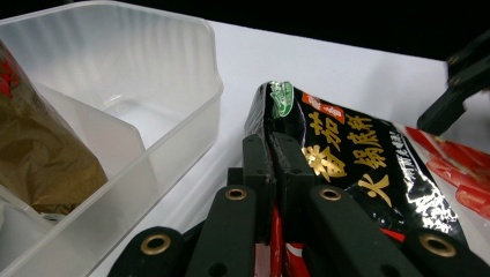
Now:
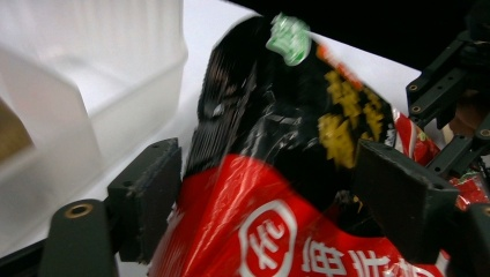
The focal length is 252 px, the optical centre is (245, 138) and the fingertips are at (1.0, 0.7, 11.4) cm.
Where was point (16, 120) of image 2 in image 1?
[94, 158]
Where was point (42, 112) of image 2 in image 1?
[110, 150]
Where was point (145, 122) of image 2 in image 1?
[191, 151]
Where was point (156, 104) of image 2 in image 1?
[200, 133]
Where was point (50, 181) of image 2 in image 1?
[120, 208]
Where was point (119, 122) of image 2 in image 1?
[171, 154]
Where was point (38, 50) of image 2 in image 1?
[103, 98]
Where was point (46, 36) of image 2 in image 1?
[108, 85]
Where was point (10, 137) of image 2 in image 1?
[90, 172]
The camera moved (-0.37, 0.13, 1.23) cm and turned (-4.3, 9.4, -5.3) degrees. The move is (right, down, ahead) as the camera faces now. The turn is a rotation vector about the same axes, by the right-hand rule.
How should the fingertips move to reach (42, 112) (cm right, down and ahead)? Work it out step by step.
Same point in image 1: (110, 150)
Lens distortion: small
Corrected for the turn = (110, 150) rotated by (4.3, -9.4, 5.3) degrees = (51, 115)
Shift in x = 51 - 42 = 9 px, too small to triangulate
Depth by eye: about 13.0 cm
Right of the camera = (x - centre x) * depth / focal length = (42 - 245) * 13.0 / 252 = -10.5 cm
Down from the camera = (y - centre y) * depth / focal length = (112 - 138) * 13.0 / 252 = -1.3 cm
From the fingertips = (right, down, depth) - fingertips = (-10.5, -1.3, 13.0) - (1.0, 0.7, 11.4) = (-11.5, -2.0, 1.6) cm
Between the fingers? no
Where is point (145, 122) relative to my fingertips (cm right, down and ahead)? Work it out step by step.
Same point in image 1: (191, 151)
Lens distortion: small
Corrected for the turn = (191, 151) rotated by (4.3, -9.4, 5.3) degrees = (146, 125)
Shift in y = 125 - 122 = 3 px, too small to triangulate
Depth by eye: about 16.3 cm
Right of the camera = (x - centre x) * depth / focal length = (145 - 245) * 16.3 / 252 = -6.5 cm
Down from the camera = (y - centre y) * depth / focal length = (122 - 138) * 16.3 / 252 = -1.0 cm
From the fingertips = (right, down, depth) - fingertips = (-6.5, -1.0, 16.3) - (1.0, 0.7, 11.4) = (-7.5, -1.7, 4.9) cm
Between the fingers? no
